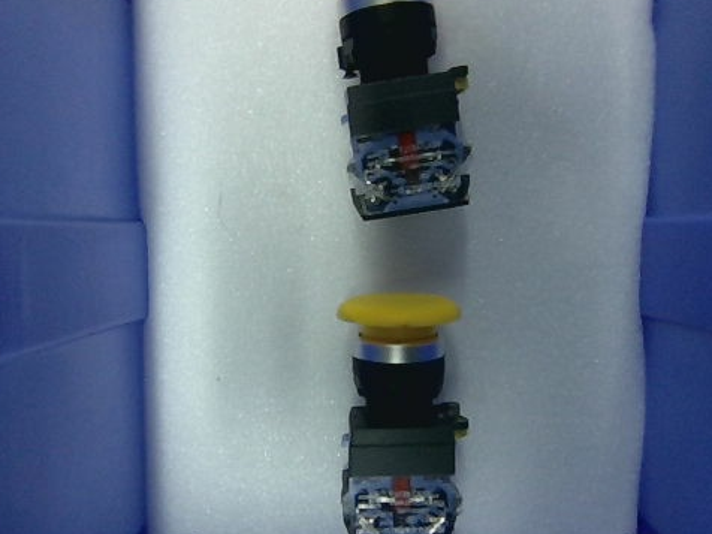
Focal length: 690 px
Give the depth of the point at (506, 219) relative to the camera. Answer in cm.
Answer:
Around 24 cm.
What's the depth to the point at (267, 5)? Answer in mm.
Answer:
235 mm from the camera.
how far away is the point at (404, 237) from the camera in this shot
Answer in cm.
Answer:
It's about 24 cm away.
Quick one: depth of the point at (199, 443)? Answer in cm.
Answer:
Its depth is about 24 cm.
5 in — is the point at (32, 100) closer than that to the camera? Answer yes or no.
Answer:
no
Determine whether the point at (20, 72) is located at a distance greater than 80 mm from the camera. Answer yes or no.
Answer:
yes
